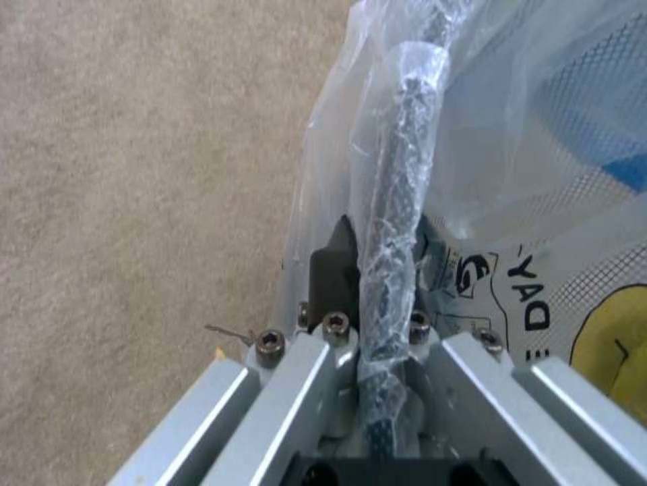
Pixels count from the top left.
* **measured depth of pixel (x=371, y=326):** 10 centimeters
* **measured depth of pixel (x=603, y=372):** 21 centimeters
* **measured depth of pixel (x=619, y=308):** 20 centimeters
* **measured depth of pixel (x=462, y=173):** 24 centimeters
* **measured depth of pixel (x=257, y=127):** 42 centimeters
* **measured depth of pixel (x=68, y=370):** 32 centimeters
